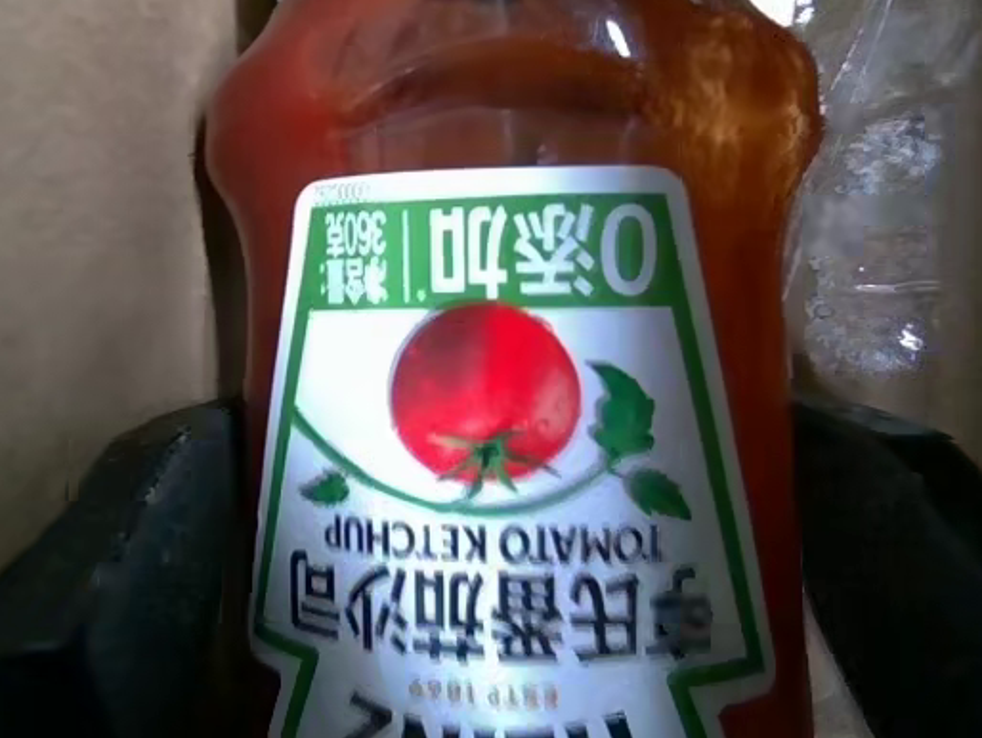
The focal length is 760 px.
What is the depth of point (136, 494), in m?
0.07
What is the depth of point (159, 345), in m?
0.09
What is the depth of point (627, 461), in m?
0.07
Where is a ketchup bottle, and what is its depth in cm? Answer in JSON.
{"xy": [512, 444], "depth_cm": 6.9}
